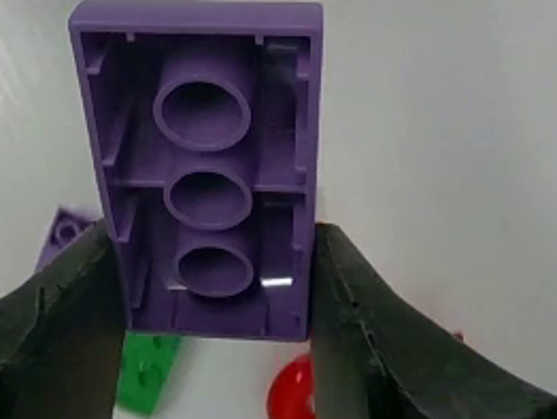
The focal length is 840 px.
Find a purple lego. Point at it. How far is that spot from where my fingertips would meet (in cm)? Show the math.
Where the fingertips would meet: at (216, 240), depth ≈ 14.9 cm
Purple lego: at (198, 164), depth ≈ 12.9 cm
Ahead = object depth − fingertip depth = 12.9 − 14.9 = -2.0 cm
Right of the fingertips ≈ -0.2 cm
Down from the fingertips ≈ -1.4 cm
Distance = √(ahead² + right² + down²) = √((-2.0)² + (-0.2)² + (-1.4)²) = 2.4 cm
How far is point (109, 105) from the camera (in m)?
0.127
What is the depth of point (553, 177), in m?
0.345
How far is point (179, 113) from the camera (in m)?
0.129
